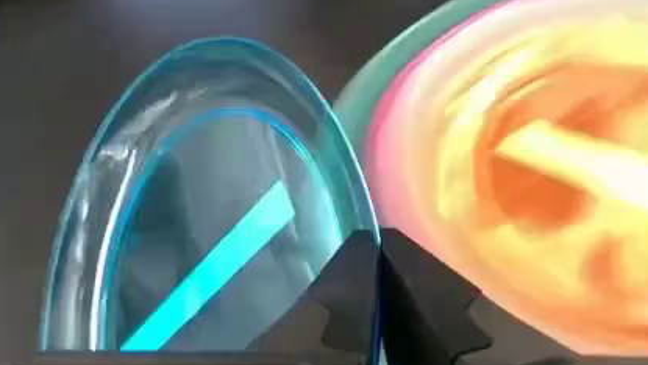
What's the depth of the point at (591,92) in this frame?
Seen from the camera, the point at (591,92) lies at a depth of 212 millimetres.
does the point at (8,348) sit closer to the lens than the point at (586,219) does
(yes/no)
no
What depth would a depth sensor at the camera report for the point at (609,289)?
In this image, the depth of the point at (609,289) is roughly 169 millimetres.
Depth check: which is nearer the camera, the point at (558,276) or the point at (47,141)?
Of the point at (47,141) and the point at (558,276), the one nearer the lens is the point at (558,276).
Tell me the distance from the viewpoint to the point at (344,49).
The photo places the point at (344,49) at a depth of 319 millimetres.
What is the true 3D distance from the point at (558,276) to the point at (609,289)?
The estimated distance from the point at (609,289) to the point at (558,276) is 16 millimetres.
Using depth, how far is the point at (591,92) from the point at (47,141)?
The point at (591,92) and the point at (47,141) sit about 333 millimetres from each other.
